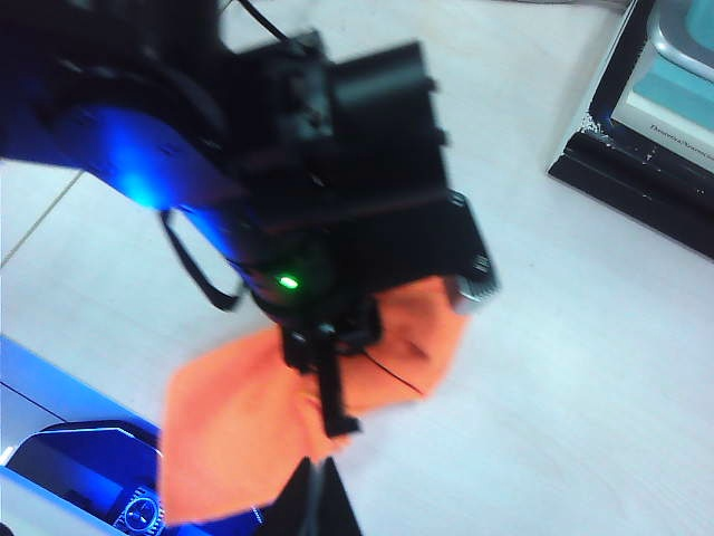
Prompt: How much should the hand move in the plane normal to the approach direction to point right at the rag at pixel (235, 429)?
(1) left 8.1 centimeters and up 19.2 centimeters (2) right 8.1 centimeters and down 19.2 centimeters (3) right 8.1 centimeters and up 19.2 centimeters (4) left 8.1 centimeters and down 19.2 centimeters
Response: 4

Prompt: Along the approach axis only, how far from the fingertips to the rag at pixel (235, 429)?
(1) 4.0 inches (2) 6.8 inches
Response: 2

